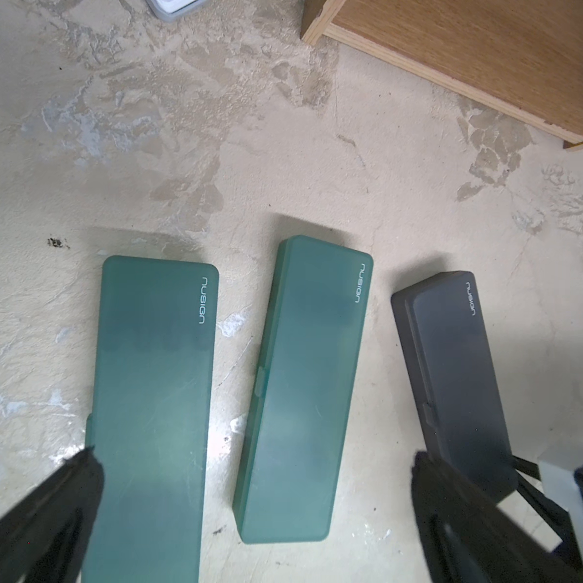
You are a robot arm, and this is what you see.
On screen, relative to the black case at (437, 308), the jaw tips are lower.
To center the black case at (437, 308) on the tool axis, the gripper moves 14.1 cm to the right and 4.5 cm down.
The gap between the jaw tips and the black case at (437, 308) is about 21.8 cm.
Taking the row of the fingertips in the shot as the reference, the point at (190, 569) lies below it.
